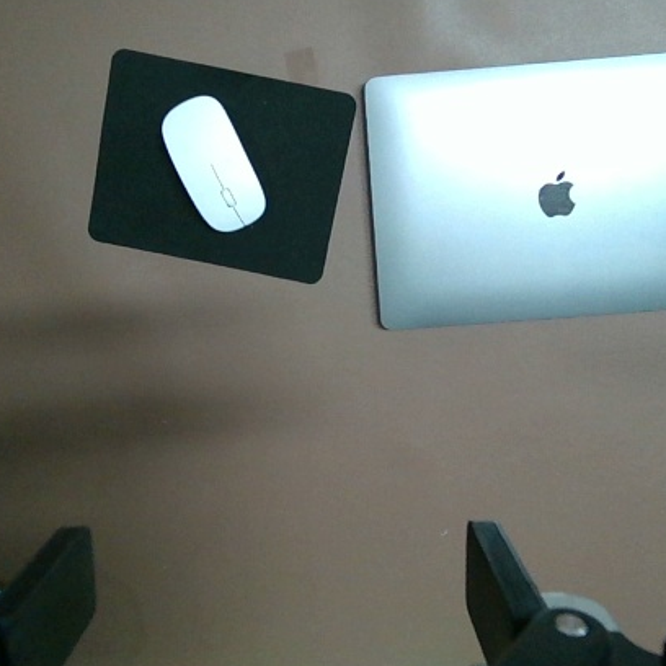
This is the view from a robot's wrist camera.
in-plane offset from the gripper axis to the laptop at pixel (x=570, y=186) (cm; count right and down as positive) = [+21.3, -12.3]
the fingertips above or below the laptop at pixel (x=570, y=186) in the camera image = below
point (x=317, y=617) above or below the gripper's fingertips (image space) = below
